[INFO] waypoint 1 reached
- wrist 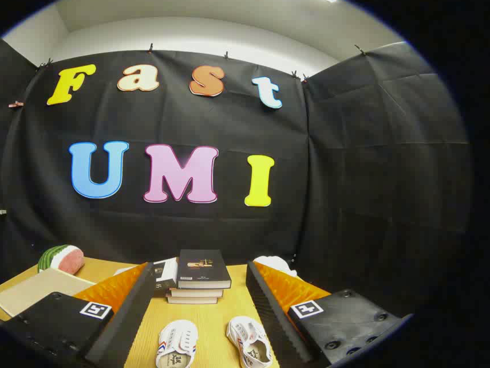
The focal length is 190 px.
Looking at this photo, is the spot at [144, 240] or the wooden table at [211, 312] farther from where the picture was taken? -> the spot at [144, 240]
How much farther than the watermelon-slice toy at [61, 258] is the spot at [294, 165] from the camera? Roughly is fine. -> 30 in
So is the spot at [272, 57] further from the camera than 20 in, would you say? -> yes
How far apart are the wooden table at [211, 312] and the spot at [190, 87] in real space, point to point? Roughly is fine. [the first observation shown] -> 45 in
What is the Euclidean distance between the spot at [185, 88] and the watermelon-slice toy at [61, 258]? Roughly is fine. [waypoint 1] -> 42 in
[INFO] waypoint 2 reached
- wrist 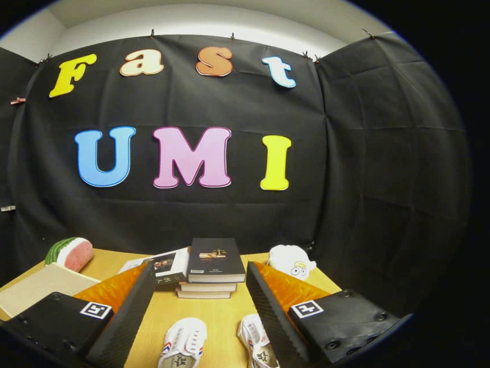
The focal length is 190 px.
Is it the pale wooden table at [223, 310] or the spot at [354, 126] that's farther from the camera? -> the spot at [354, 126]
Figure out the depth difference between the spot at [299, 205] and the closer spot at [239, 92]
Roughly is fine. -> 7 in
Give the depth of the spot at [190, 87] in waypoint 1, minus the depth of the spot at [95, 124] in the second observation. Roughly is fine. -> 9 in
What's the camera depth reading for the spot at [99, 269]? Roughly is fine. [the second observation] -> 19 in
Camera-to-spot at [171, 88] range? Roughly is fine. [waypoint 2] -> 29 in
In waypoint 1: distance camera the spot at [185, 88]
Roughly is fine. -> 34 in
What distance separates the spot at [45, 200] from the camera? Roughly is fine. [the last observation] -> 22 in
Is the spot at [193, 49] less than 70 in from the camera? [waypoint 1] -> yes
